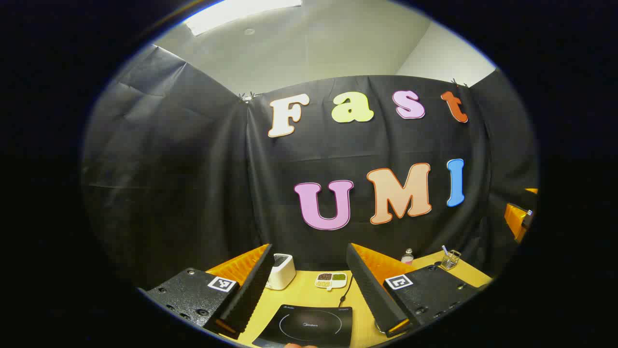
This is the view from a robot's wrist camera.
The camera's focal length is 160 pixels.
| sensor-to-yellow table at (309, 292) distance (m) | 0.498 |
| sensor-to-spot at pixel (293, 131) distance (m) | 0.913 |
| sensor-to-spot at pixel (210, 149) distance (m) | 0.702 |
